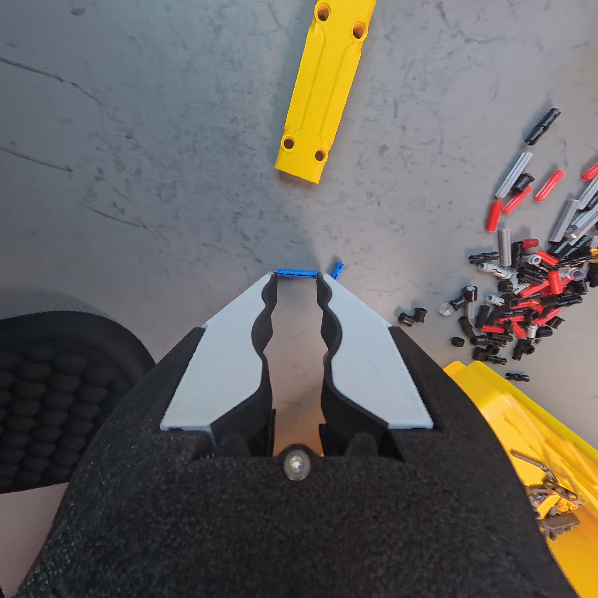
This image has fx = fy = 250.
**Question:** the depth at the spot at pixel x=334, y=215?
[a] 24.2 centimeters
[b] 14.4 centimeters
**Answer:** b

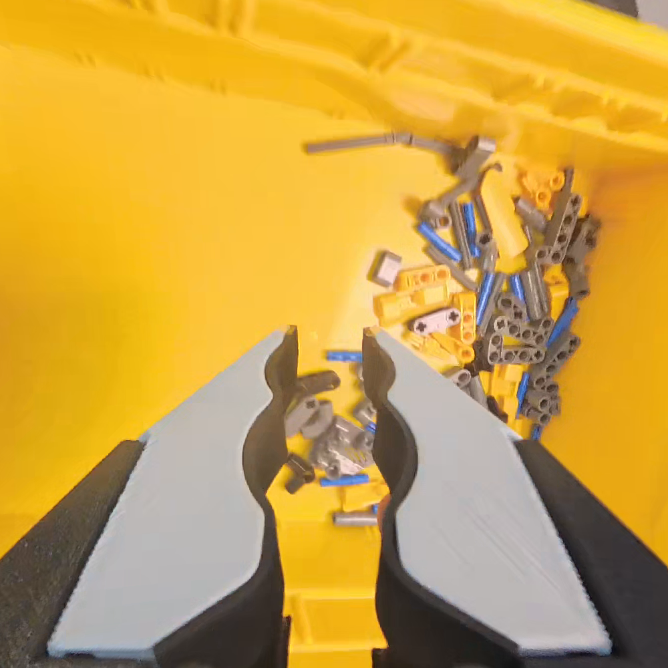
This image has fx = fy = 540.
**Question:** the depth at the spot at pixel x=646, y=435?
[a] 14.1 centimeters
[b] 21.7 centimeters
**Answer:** b

